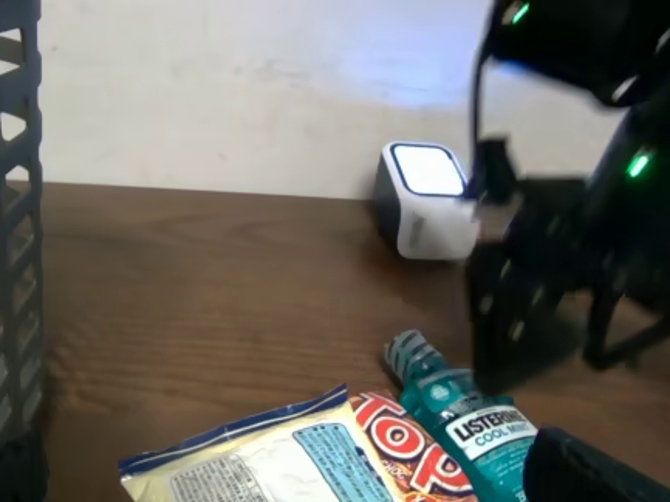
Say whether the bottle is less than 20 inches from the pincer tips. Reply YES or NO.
YES

